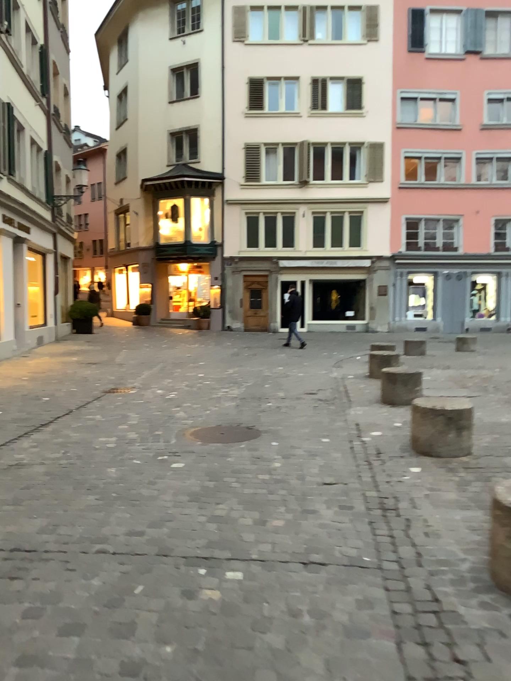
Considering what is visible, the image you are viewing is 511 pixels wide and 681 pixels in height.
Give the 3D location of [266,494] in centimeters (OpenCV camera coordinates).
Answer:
(8, 107, 370)

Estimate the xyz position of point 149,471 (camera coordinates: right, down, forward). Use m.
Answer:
(-0.78, 1.02, 4.17)

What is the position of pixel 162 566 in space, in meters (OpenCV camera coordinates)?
(-0.44, 1.12, 2.69)

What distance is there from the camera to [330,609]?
2355 millimetres

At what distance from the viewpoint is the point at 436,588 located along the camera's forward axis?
2.53 metres

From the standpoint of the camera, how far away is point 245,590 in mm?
2486

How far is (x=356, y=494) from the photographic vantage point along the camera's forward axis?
3713 millimetres

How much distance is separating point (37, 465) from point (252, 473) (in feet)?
5.46

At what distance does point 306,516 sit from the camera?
3346 mm

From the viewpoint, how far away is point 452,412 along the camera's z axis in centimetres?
471

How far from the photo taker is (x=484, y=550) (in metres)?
2.86

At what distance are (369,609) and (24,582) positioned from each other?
153cm

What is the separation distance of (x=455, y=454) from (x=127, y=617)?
10.3 feet

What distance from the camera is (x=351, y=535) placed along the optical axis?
3094mm

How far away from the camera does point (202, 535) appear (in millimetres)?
3062
